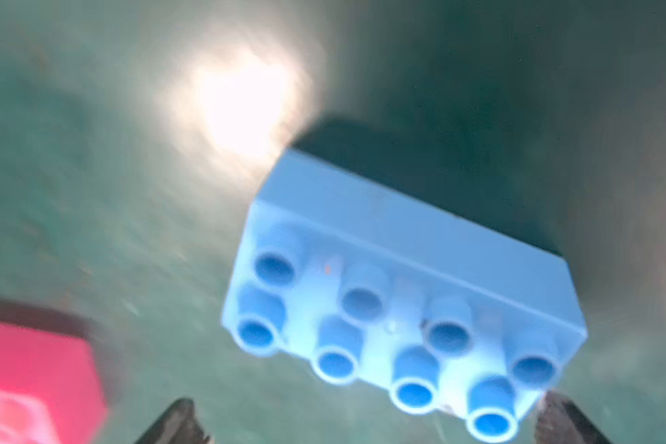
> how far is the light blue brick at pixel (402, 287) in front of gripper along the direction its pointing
0.006 m
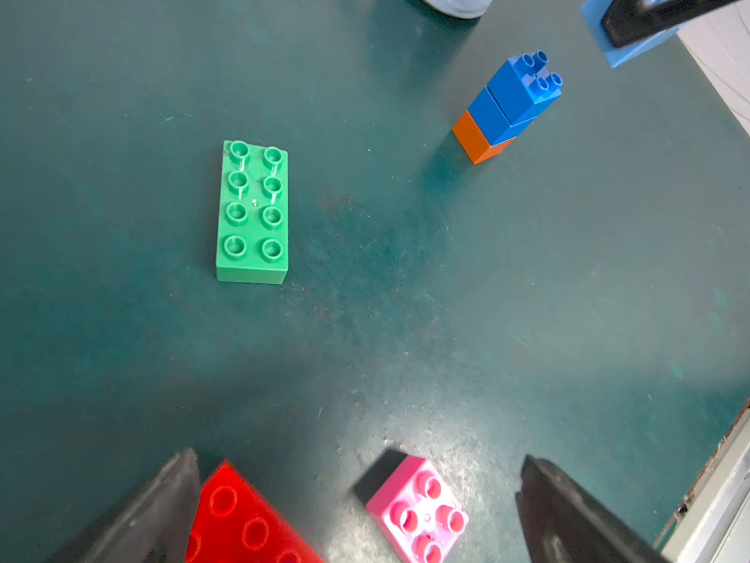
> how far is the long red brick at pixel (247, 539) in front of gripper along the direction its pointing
0.006 m
